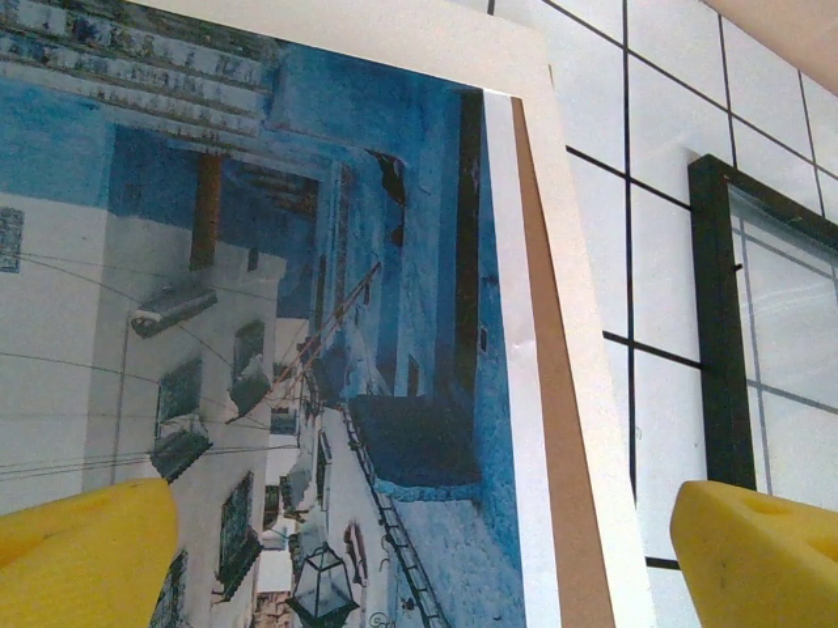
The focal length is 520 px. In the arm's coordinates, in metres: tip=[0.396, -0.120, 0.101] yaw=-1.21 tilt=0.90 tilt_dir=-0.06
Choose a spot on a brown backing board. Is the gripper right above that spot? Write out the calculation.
Brown backing board: pixel (550, 340)
Going straight down, the gripper lands at: (297, 501)
Offset right in the picture ≈ 0.109 m
Offset up in the picture ≈ 0.068 m
Picture right, in the arm's axes = (cos(yaw), sin(yaw)) = (cos(-1.21), sin(-1.21)) = (0.353, -0.936)
Picture up, in the arm's axes = (-sin(yaw), cos(yaw)) = (0.936, 0.353)
Move = offset right × picture right + offset up × picture up = 0.109 × (0.353, -0.936) + 0.068 × (0.936, 0.353) = (0.102, -0.078) m
New position = tip + move = (0.396, -0.120) + (0.102, -0.078) = (0.498, -0.198) m
Distance to move = √(0.102² + (-0.078)²) = 0.128 m
Lined up (within 0.02 m)? 0.128 ≥ 0.02, so no
